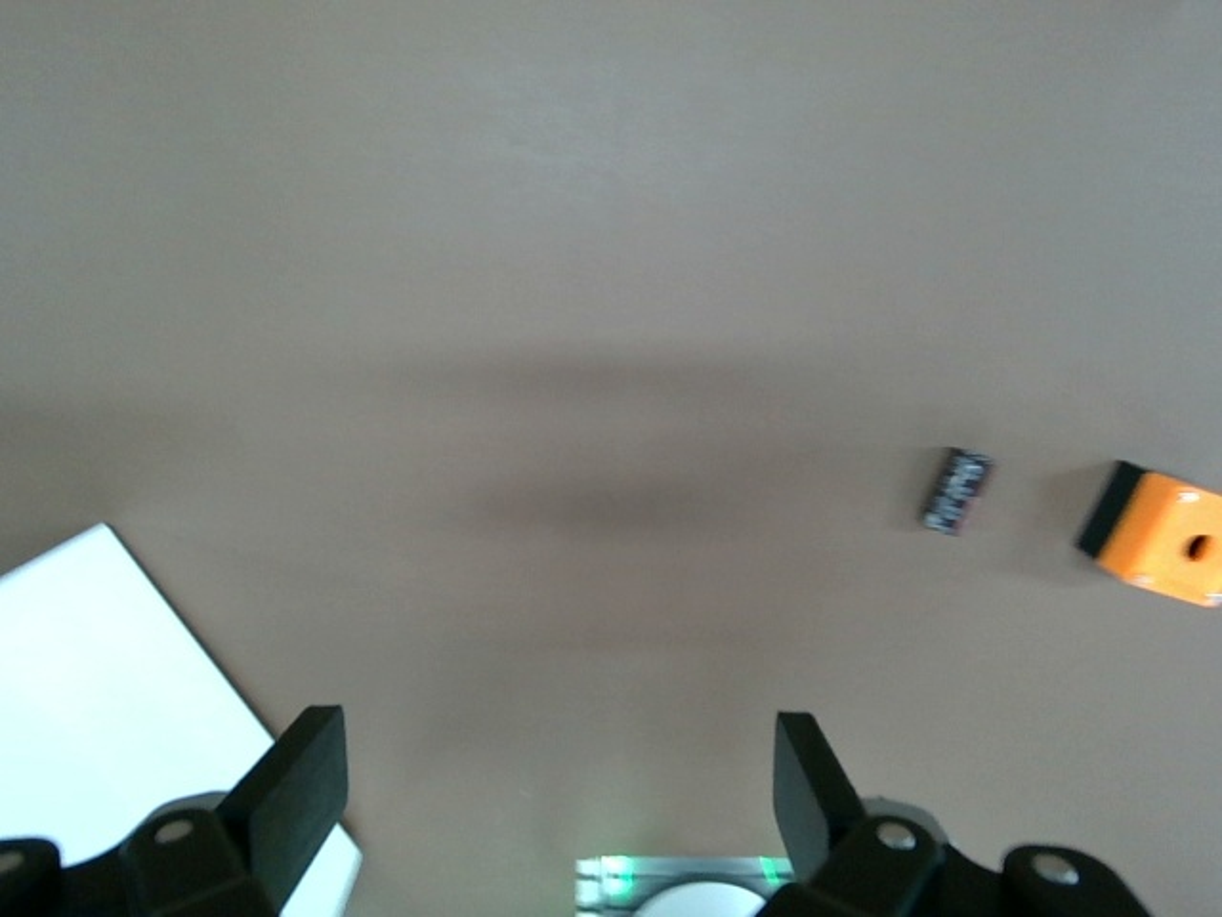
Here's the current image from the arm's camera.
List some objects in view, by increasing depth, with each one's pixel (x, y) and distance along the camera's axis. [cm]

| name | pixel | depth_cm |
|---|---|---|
| white paper sheet | [111, 713] | 49.0 |
| orange and black box | [1161, 533] | 50.5 |
| small black battery | [963, 474] | 53.0 |

